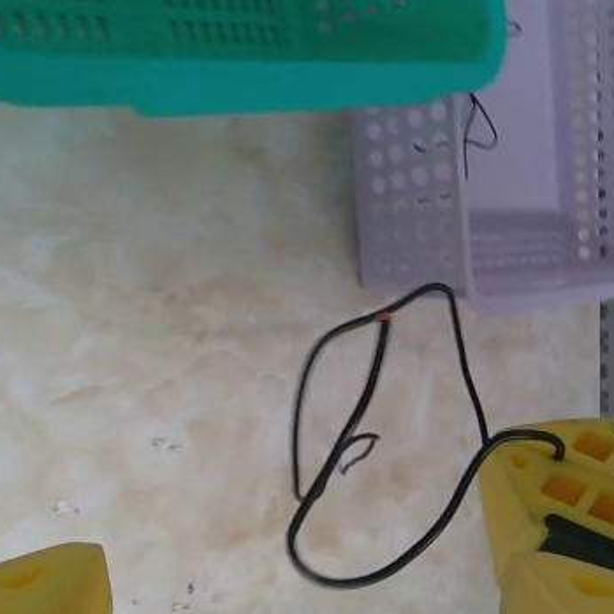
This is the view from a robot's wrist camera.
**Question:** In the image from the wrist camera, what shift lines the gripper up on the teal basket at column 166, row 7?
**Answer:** Left: 2.6 inches, up: 2.6 inches.

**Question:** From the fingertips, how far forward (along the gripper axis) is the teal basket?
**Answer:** Approximately 10.9 inches.

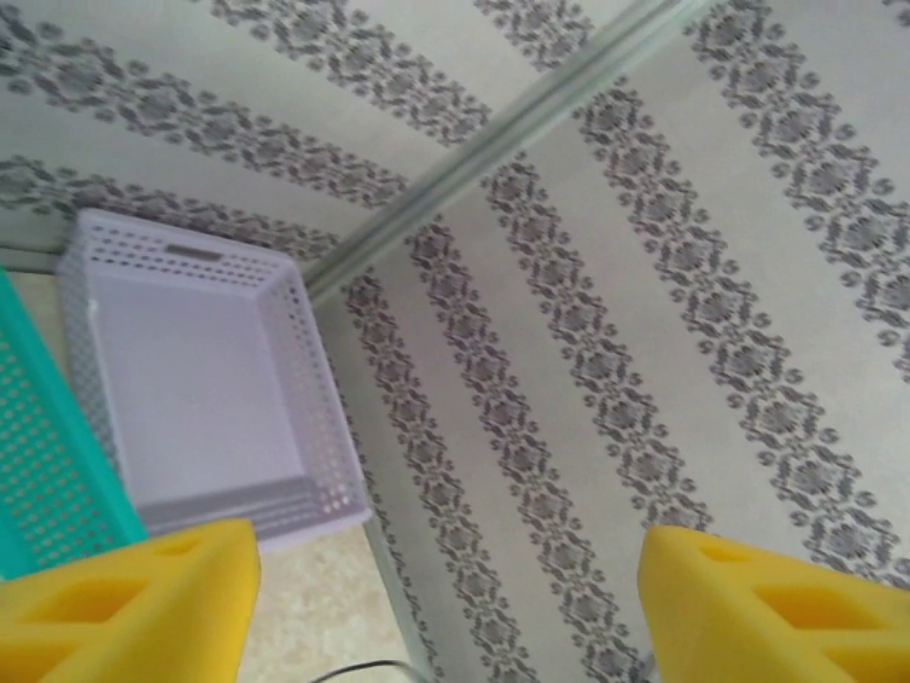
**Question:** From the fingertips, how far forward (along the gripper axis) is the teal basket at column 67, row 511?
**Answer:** Approximately 9.3 inches.

